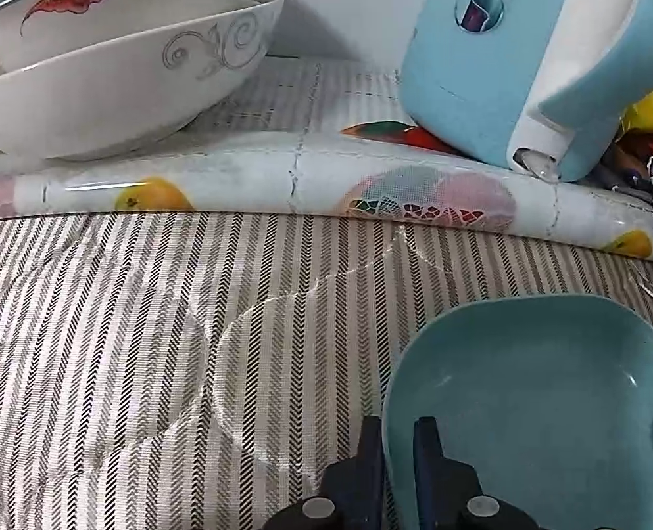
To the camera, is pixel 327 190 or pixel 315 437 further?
pixel 327 190

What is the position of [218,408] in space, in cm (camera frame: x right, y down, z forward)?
(-3.8, 4.7, 12.9)

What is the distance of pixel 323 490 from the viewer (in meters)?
0.08

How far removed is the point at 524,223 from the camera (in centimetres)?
17.5

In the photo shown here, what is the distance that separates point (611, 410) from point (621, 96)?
0.443ft

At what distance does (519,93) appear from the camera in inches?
6.77

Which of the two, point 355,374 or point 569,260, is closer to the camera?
point 355,374

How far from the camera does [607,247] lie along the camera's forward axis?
0.18m

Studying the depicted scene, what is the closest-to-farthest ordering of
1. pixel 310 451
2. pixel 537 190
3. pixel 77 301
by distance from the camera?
pixel 310 451, pixel 77 301, pixel 537 190

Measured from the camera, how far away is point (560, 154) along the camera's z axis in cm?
18.5

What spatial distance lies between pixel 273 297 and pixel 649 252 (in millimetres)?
208

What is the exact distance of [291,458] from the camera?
12.0cm

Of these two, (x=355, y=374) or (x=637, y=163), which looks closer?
(x=355, y=374)

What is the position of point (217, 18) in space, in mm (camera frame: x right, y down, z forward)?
(-49, -103, 141)

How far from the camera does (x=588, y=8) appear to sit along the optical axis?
0.12 metres

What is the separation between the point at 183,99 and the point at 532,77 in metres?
0.16

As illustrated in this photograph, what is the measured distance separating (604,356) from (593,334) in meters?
0.01

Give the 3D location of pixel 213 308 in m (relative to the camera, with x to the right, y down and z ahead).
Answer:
(-0.044, 0.016, 0.152)

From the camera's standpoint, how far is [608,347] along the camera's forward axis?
14.3 centimetres

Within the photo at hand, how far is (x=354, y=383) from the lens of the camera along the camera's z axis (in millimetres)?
138

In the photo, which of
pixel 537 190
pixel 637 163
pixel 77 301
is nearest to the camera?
pixel 77 301

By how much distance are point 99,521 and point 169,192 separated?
130mm
